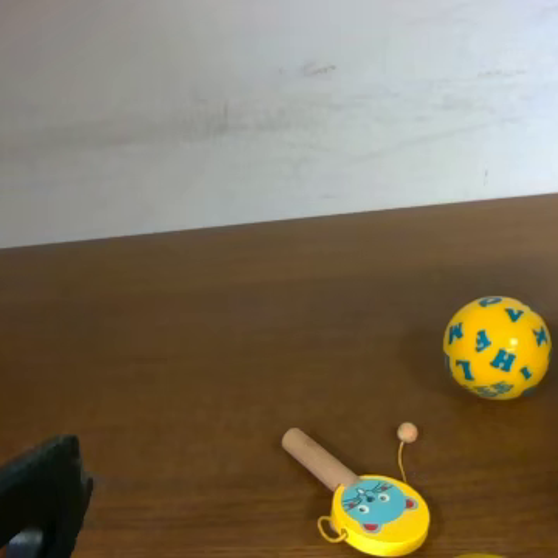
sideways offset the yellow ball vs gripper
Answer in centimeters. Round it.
10 cm to the right
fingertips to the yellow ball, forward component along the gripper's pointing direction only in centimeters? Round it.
~19 cm
